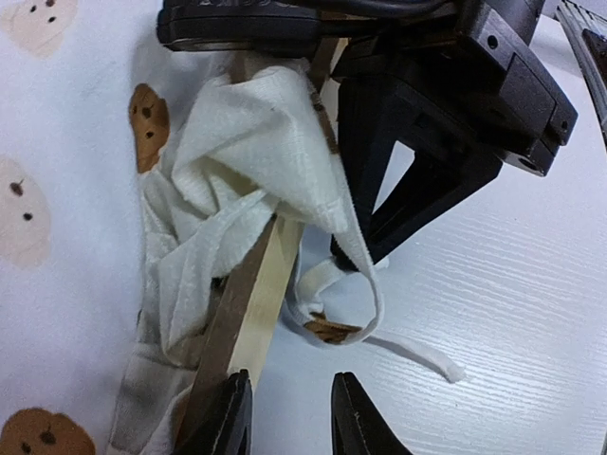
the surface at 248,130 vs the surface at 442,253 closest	the surface at 248,130
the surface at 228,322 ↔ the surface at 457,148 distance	107mm
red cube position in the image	not in the image
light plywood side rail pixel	258,303
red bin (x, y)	red bin not visible
